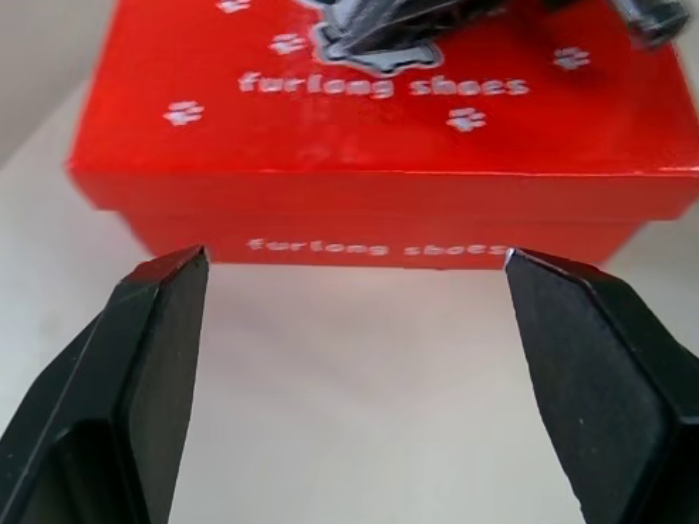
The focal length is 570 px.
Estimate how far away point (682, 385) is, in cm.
6.2
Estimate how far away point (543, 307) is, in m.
0.089
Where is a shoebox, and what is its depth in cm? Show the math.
Location: (257, 142)
Edge pixels: (94, 83), (685, 83)
Size in pixels = 685 - 94 = 591 px
True size ≈ 18.6 cm
Depth = focal length × true size / size in pixels = 570 × 18.6 / 591 = 17.9 cm
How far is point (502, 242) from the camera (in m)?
0.193
